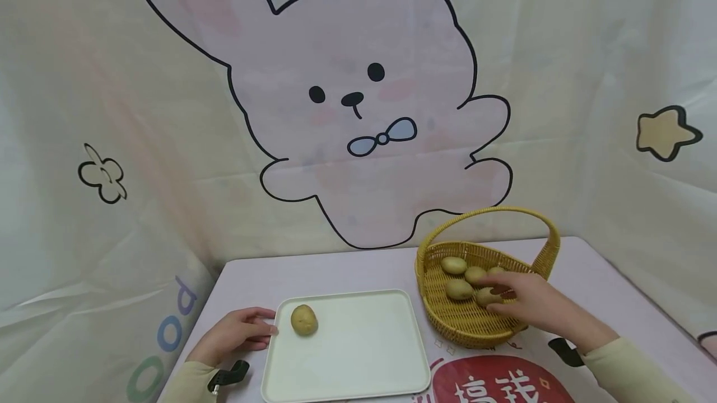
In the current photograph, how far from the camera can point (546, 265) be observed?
0.51m

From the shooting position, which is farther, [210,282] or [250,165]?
[210,282]

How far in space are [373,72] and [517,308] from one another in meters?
0.53

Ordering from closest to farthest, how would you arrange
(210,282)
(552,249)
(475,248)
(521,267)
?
(552,249)
(521,267)
(475,248)
(210,282)

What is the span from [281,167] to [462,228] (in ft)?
1.69

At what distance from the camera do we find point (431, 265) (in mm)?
657

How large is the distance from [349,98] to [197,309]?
0.66 meters

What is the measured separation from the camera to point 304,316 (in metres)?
0.55

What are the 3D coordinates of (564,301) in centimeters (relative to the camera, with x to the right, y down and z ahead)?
(30.1, 15.5, 37.3)

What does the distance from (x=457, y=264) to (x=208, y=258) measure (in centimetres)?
68.3

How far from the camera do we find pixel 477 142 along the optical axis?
0.61 m

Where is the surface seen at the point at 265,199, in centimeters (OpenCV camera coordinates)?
(-22.9, -1.1, 66.6)

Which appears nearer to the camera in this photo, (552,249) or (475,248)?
(552,249)

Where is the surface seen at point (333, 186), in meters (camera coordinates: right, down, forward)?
(-0.053, -0.047, 0.654)

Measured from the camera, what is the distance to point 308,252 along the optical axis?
764 millimetres

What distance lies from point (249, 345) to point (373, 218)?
0.42m

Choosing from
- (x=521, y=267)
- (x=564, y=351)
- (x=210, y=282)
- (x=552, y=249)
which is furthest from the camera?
(x=210, y=282)

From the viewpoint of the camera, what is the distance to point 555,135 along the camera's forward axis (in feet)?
1.91

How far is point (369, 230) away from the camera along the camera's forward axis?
0.73 meters

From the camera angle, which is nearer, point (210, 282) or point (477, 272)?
point (477, 272)

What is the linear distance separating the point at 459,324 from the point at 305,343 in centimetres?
31.7

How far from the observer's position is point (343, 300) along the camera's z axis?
0.60 m

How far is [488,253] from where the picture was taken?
2.035ft
